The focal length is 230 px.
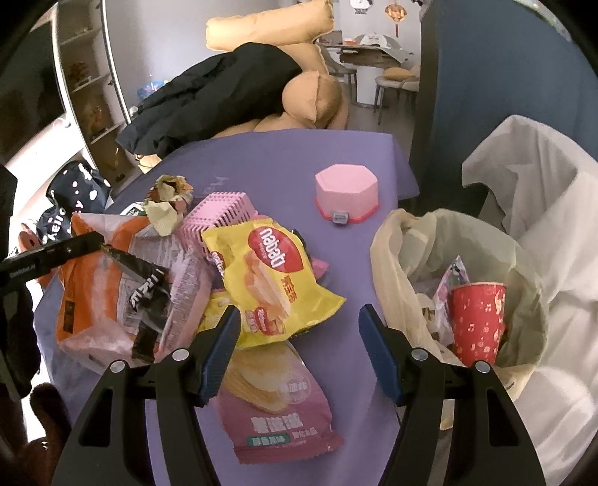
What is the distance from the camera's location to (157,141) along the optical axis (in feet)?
1.669

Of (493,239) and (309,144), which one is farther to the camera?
(309,144)

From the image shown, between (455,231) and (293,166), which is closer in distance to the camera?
(455,231)

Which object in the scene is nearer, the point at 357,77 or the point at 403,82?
the point at 403,82

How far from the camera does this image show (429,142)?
38.6 centimetres

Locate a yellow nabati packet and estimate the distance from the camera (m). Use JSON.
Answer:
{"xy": [277, 277], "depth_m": 0.156}

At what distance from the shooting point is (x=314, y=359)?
139mm

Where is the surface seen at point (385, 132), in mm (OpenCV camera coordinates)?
(770, -1071, 1759)

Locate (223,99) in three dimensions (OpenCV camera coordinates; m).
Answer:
(-0.215, -0.436, 0.530)

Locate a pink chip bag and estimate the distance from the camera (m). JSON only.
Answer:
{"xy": [277, 408], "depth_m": 0.107}

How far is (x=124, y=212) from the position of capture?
25.7 cm

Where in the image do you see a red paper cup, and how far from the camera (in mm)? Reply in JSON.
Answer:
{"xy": [477, 322], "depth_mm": 162}

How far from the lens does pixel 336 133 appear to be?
0.391 metres

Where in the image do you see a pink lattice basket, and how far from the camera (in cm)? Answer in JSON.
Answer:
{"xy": [224, 213], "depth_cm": 20.4}

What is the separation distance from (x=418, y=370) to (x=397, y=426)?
9.2 cm

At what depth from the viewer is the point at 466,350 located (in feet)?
0.533

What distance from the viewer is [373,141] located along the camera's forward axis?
13.92 inches

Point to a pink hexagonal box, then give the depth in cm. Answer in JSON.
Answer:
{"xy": [346, 191], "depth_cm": 20.3}

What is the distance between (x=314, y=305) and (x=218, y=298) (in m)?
0.070

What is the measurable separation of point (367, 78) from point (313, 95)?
2408 mm

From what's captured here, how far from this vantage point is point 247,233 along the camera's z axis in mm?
186

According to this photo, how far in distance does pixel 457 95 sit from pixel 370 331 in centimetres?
46.0

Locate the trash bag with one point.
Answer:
[404,239]
